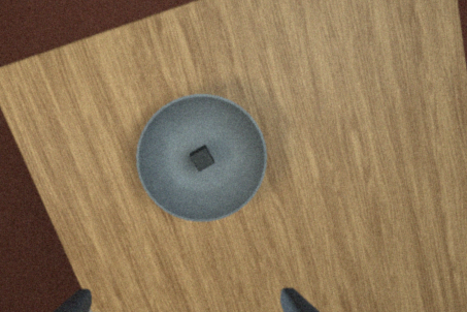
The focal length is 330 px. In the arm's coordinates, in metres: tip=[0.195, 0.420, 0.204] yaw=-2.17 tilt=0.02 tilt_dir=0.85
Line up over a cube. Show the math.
Cube: pixel (201, 158)
Where the gripper would land: (191, 156)
Error right in the picture ≈ 0.013 m
Error up in the picture ≈ -0.002 m
Picture right, in the arm's axes = (cos(yaw), sin(yaw)) = (cos(-2.17), sin(-2.17)) = (-0.564, -0.826)
Picture up, in the arm's axes = (-sin(yaw), cos(yaw)) = (0.826, -0.564)
Move = error right × picture right + error up × picture up = 0.013 × (-0.564, -0.826) + (-0.002) × (0.826, -0.564) = (-0.009, -0.010) m
New position = tip + move = (0.195, 0.420) + (-0.009, -0.010) = (0.186, 0.410) m
Distance to move = √((-0.009)² + (-0.010)²) = 0.013 m
Lined up to begin with (within 0.02 m)? 0.013 < 0.02, so yes
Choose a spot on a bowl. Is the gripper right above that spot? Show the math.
Bowl: pixel (186, 136)
Where the gripper would land: (191, 156)
Error right in the picture ≈ -0.009 m
Error up in the picture ≈ 0.022 m
Picture right, in the arm's axes = (cos(yaw), sin(yaw)) = (cos(-2.17), sin(-2.17)) = (-0.564, -0.826)
Picture up, in the arm's axes = (-sin(yaw), cos(yaw)) = (0.826, -0.564)
Move = error right × picture right + error up × picture up = -0.009 × (-0.564, -0.826) + 0.022 × (0.826, -0.564) = (0.023, -0.005) m
New position = tip + move = (0.195, 0.420) + (0.023, -0.005) = (0.218, 0.415) m
Distance to move = √(0.023² + (-0.005)²) = 0.024 m
Lined up (within 0.02 m)? 0.024 ≥ 0.02, so no
